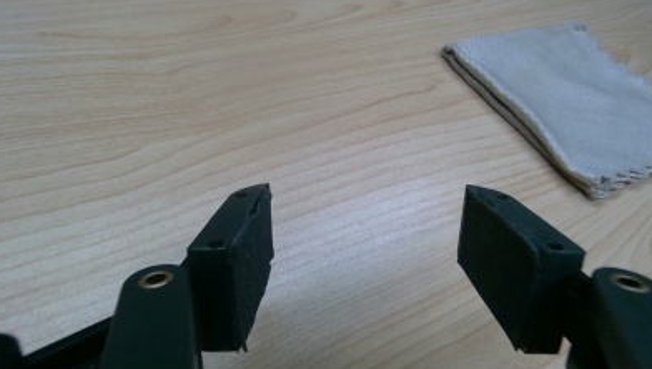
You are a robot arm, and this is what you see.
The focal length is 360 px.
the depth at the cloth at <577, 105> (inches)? 8.4in
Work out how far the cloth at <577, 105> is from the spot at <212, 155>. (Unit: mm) 211mm
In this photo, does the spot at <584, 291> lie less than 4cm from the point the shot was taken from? nope
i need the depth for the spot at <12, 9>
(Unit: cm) 19.9cm
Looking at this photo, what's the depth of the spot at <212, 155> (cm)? 15.6cm
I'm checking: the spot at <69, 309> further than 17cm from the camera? nope
